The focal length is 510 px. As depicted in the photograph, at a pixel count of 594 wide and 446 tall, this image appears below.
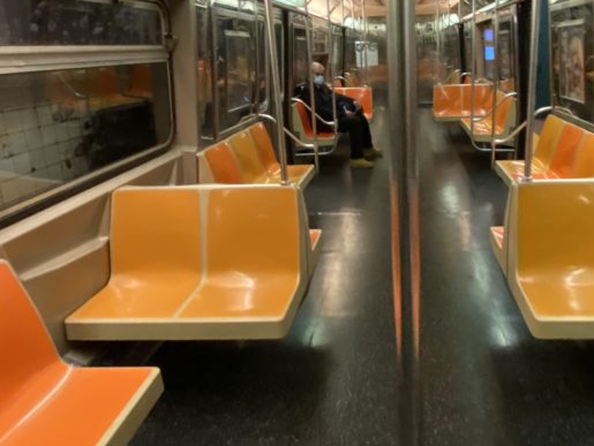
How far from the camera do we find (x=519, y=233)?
2.29 metres

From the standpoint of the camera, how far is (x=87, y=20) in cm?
297

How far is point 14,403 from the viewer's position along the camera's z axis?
191 cm

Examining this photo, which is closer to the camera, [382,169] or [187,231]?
[187,231]

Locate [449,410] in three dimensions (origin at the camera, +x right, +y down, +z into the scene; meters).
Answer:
(0.67, 0.80, 2.20)

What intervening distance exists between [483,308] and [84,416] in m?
2.10

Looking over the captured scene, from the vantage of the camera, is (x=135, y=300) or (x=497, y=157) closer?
(x=135, y=300)

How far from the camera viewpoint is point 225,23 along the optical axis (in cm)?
441

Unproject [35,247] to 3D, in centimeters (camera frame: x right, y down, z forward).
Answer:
(-107, 8, 240)

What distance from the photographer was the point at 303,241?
255 cm

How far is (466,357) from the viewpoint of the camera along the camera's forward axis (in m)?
2.53

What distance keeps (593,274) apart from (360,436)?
131 centimetres

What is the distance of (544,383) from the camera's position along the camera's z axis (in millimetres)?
2268

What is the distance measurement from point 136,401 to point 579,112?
13.2 feet

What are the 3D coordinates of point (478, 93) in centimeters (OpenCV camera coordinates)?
(301, -214, 785)

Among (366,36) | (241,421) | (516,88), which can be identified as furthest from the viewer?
(366,36)

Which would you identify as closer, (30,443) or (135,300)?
(30,443)

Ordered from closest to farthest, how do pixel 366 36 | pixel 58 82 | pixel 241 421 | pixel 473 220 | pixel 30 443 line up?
pixel 30 443 → pixel 241 421 → pixel 58 82 → pixel 473 220 → pixel 366 36

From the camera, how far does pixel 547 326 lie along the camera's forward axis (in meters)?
1.96

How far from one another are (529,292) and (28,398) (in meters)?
1.95

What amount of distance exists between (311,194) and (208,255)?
3.07m

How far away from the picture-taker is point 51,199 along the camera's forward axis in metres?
2.70

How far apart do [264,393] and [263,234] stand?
727mm
